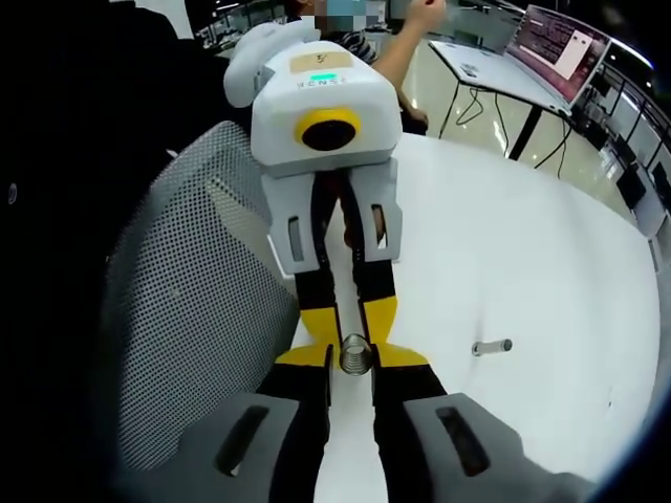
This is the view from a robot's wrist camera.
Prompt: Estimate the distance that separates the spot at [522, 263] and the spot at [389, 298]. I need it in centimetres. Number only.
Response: 22.6

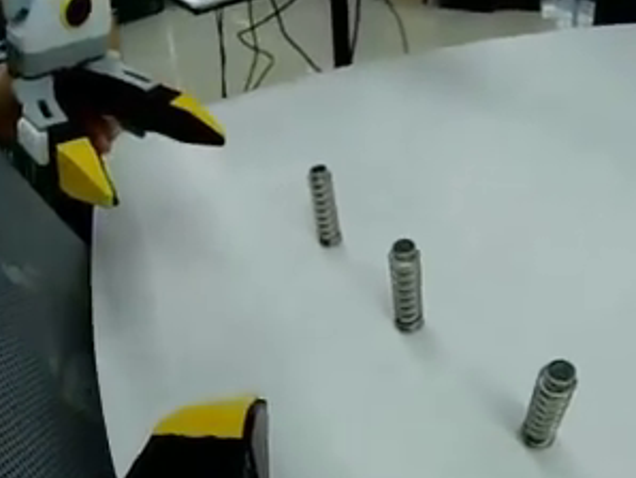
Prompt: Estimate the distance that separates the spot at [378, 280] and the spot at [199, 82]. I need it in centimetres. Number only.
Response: 272.3

